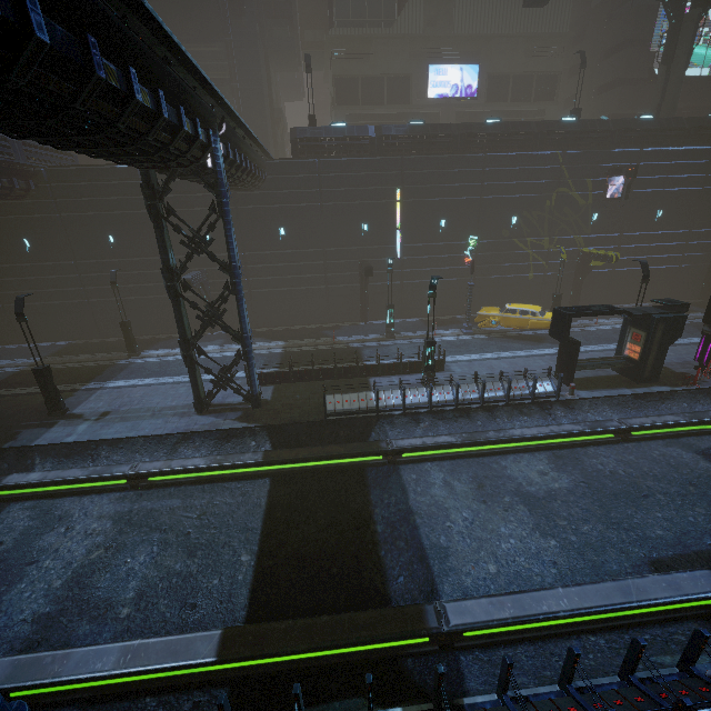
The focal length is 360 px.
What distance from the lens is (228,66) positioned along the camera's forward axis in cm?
3394

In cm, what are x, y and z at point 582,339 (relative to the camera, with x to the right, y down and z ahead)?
(1505, -107, 2355)

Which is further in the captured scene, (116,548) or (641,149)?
(641,149)

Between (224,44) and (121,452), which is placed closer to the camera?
(121,452)

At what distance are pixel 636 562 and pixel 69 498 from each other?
19.0 meters

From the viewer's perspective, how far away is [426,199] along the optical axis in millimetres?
26375

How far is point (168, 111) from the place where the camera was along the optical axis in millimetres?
8758

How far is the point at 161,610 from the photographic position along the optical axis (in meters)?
9.38

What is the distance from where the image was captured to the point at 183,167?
12.1m

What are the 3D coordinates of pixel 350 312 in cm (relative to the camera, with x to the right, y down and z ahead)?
(-41, -351, 2920)

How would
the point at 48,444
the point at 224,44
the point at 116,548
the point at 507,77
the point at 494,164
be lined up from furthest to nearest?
the point at 507,77
the point at 224,44
the point at 494,164
the point at 48,444
the point at 116,548

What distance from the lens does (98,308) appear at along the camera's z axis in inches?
1063

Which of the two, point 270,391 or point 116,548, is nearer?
point 116,548

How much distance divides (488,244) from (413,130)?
32.9 feet

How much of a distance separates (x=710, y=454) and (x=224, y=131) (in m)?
22.8

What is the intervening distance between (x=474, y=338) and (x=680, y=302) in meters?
10.6

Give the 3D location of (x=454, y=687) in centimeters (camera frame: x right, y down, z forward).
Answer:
(205, 682, 731)

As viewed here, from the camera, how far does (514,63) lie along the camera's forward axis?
1437 inches

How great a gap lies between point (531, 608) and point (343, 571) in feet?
15.9

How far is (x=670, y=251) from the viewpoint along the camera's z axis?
1167 inches

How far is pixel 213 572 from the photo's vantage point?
10312mm

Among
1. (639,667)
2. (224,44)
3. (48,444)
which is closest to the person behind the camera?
(639,667)

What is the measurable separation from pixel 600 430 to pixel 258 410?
48.8ft
